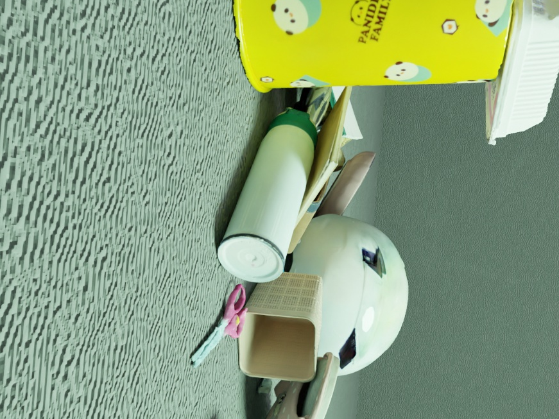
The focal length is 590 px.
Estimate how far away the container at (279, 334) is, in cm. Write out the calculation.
Edge pixels: (285, 272), (285, 380)
Actual size across the view ≈ 13.1 cm
Size in the image = 380 − 272 = 108 px
Depth = focal length × actual size ÷ size in the image = 590 × 13.1 ÷ 108 = 71.6 cm
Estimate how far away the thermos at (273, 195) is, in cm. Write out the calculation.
Edge pixels: (308, 113), (241, 278)
Actual size across the view ≈ 19.6 cm
Size in the image = √((308 − 241)² + (278 − 113)²) = 178 px
Depth = focal length × actual size ÷ size in the image = 590 × 19.6 ÷ 178 = 65.0 cm
